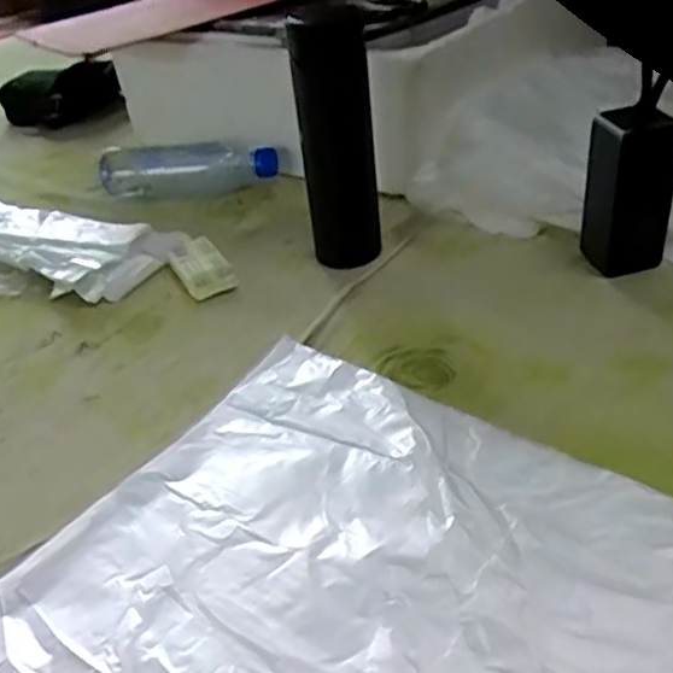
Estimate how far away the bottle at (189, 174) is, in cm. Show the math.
Edges: (98, 175), (279, 164)
Physical size ≈ 21.8 cm
Size in pixels = sqrt((279 - 98)^2 + (175 - 164)^2) = 181 px
Focal length ≈ 770 px
Depth = focal length * physical size / size in pixels = 770 * 21.8 / 181 = 92.7 cm
